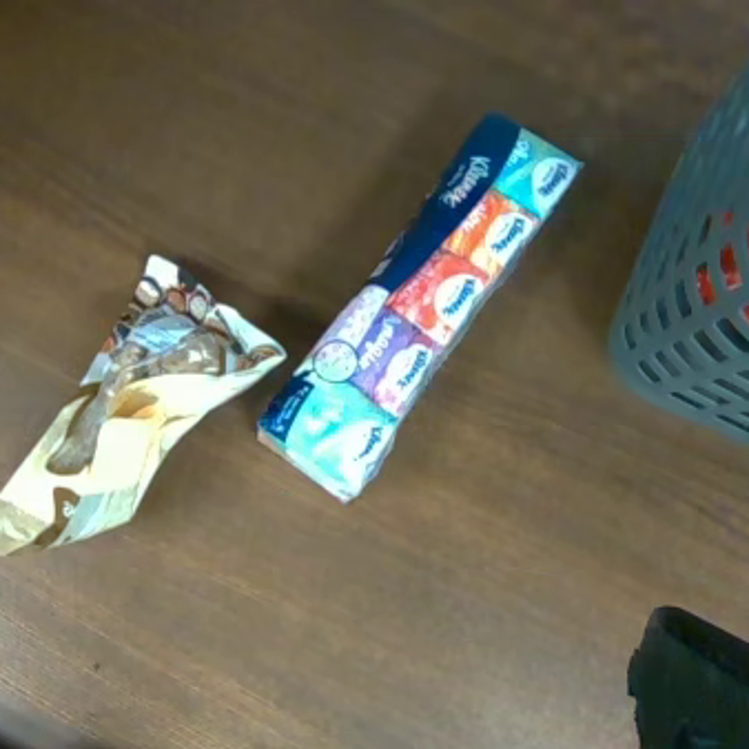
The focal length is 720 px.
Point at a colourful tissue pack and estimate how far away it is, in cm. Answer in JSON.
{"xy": [329, 422], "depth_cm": 41.9}
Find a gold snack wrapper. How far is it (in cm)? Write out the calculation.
Pixel: (187, 355)
Edge pixels: (45, 546), (219, 305)
Size in the image = sqrt((219 - 45)**2 + (546 - 305)**2) = 297 px
Actual size ~ 17.5 cm
Depth = focal length * actual size / size in the image = 720 * 17.5 / 297 = 42.4 cm
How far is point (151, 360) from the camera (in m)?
0.433
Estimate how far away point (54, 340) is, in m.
0.486
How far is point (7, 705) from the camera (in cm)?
43.6
